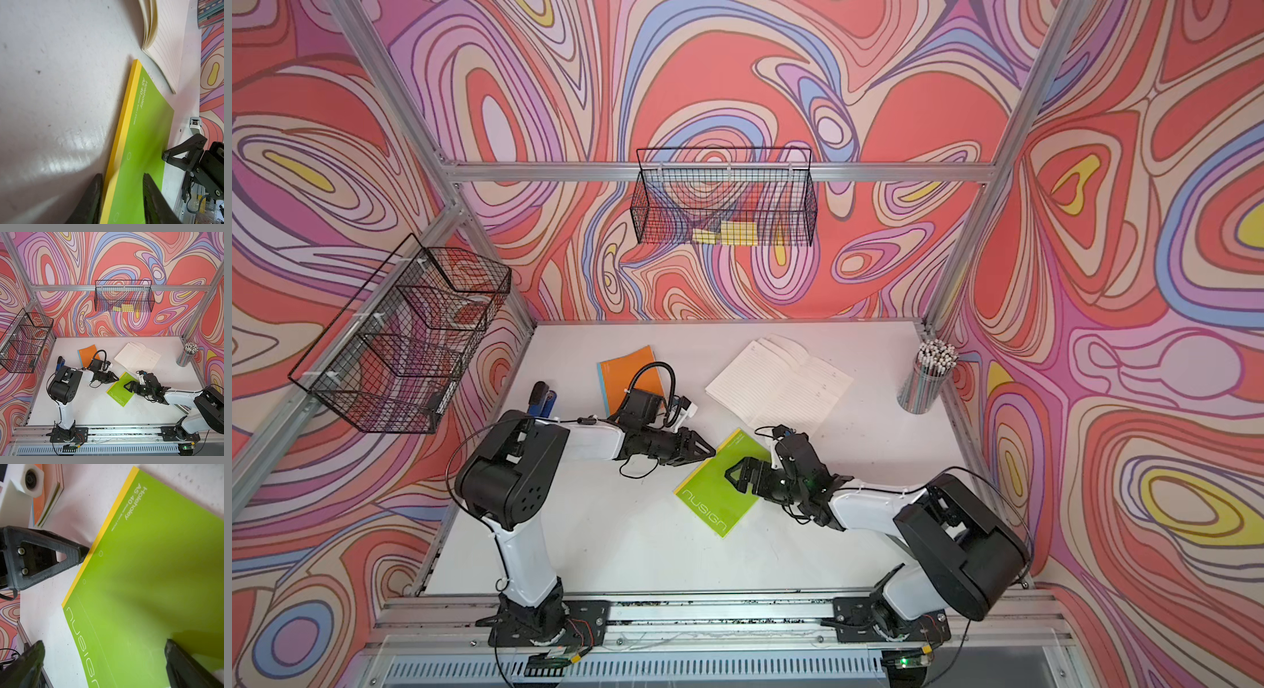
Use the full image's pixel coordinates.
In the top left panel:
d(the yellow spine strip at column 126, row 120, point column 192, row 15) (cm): 37
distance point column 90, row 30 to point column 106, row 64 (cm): 2
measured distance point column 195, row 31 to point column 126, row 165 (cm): 44
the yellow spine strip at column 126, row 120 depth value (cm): 11
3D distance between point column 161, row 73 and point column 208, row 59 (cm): 51
